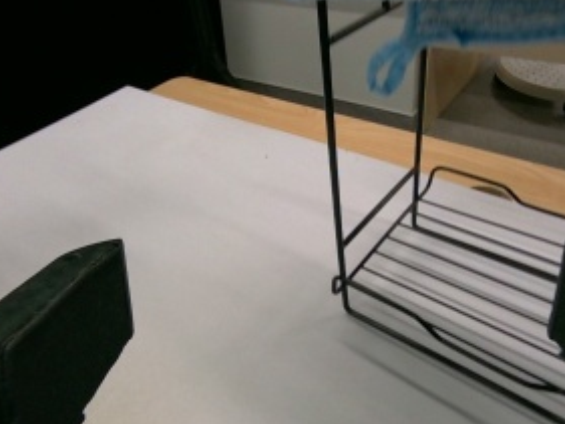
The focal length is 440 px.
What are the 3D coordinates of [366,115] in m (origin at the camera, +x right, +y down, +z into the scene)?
(0.315, -0.358, 1.623)

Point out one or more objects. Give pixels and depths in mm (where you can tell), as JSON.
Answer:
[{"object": "rack", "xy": [459, 274], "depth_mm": 327}, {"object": "towel", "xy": [519, 5]}]

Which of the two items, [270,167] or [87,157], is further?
[87,157]

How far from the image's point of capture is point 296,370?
0.284m

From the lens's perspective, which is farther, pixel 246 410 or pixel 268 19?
pixel 268 19

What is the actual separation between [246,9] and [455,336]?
1.759m

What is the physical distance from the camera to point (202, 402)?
276 mm

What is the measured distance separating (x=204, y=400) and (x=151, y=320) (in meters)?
0.084

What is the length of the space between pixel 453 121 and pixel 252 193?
1441 mm

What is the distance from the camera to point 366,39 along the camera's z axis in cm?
150.6

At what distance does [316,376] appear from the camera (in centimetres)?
27.9

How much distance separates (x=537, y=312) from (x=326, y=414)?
0.161 metres

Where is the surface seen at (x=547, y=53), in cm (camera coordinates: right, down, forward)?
(76.0, -45.5, 122.5)

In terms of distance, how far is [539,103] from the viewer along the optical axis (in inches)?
65.68

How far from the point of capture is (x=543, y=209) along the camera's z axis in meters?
0.388

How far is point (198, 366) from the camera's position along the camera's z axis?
0.975ft

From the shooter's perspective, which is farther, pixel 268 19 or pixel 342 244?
pixel 268 19

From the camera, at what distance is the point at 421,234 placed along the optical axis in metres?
0.364
